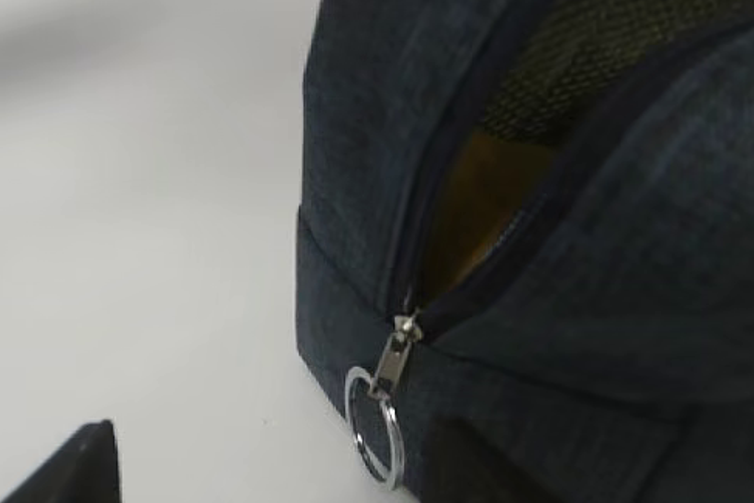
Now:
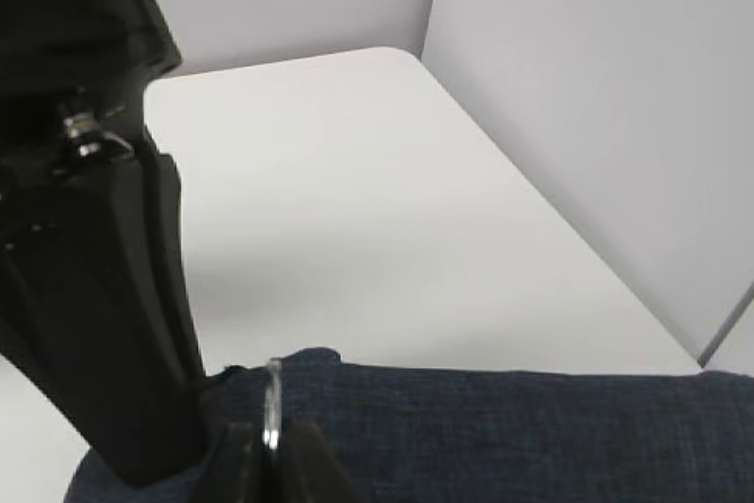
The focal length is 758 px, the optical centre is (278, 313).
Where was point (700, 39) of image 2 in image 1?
out of view
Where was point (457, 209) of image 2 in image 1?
out of view
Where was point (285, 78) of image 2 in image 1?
out of view
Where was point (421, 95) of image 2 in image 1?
out of view
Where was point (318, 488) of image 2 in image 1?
on the gripper
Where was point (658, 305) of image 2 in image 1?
out of view
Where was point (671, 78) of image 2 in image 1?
out of view
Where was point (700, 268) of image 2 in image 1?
out of view
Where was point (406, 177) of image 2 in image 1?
out of view
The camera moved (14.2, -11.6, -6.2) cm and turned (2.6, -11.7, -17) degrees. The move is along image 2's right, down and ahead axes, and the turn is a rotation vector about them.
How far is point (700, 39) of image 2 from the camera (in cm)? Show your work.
Match in image 1: out of view, so can't triangulate
Depth: about 43.5 cm
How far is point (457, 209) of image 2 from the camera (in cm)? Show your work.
Match in image 1: out of view, so can't triangulate
Depth: about 57.4 cm
